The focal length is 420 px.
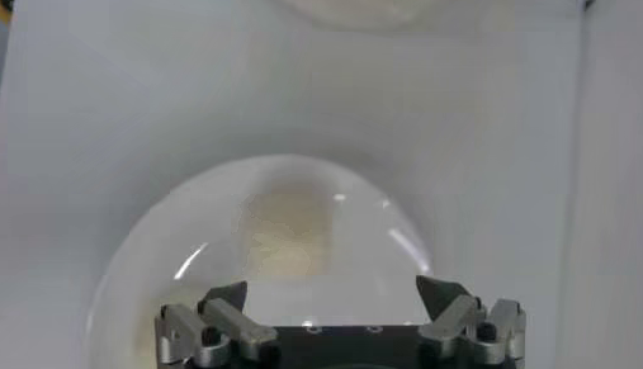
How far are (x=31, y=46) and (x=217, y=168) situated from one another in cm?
17.0

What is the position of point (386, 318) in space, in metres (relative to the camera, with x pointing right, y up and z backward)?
(0.063, -0.132, -0.409)

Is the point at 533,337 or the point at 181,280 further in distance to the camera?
the point at 533,337

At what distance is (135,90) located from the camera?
0.345 metres

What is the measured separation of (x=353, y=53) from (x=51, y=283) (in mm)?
331

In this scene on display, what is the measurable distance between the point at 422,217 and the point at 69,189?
1.065ft

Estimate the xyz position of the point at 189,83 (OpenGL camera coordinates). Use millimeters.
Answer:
(-114, 87, -360)

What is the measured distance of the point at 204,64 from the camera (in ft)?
1.198

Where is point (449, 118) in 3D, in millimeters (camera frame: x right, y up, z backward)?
(137, 70, -450)

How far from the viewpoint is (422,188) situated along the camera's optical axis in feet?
1.429

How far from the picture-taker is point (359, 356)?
0.145 m

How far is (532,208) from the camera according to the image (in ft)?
1.589

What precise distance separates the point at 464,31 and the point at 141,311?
425 millimetres

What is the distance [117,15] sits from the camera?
34.2cm

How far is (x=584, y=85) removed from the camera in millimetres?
515

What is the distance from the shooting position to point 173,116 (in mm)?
354

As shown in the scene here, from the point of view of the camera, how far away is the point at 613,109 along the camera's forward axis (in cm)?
48.3

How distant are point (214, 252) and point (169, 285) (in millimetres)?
45

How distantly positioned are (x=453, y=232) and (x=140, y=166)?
0.315 metres

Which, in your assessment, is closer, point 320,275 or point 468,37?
point 320,275

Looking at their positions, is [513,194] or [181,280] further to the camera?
[513,194]
